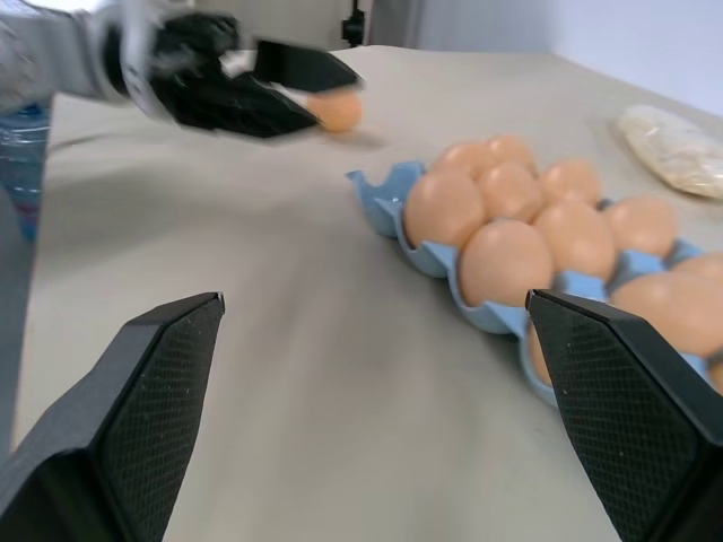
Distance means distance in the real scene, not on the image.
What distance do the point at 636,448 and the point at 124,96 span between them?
0.30 m

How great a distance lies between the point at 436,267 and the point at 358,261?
48 millimetres

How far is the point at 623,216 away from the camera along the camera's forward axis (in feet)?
0.83

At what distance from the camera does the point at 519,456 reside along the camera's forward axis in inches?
6.69

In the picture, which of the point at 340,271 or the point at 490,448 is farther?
the point at 340,271

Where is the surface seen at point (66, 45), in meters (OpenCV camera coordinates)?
(-0.159, -0.123, 0.243)

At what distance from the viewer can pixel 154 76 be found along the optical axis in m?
0.24

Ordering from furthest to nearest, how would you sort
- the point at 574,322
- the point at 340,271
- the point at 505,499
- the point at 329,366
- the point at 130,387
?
the point at 340,271
the point at 329,366
the point at 505,499
the point at 574,322
the point at 130,387

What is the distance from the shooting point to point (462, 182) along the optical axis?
9.45 inches

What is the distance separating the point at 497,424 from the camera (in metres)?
0.18

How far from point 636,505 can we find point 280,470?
119 mm

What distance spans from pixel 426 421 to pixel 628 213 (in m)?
0.17

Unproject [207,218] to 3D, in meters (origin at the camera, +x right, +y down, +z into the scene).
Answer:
(-0.092, -0.032, 0.277)

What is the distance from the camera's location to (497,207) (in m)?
0.25

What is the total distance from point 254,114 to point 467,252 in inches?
5.21

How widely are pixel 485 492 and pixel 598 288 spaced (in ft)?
0.36

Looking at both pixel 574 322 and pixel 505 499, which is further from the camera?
pixel 505 499

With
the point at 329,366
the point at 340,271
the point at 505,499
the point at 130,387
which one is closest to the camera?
the point at 130,387

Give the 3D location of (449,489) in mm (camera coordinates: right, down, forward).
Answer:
(33, 78, 157)

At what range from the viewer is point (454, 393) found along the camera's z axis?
0.19m

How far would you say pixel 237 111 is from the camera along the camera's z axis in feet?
0.78

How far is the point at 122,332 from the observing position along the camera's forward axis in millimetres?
73

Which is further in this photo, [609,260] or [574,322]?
[609,260]
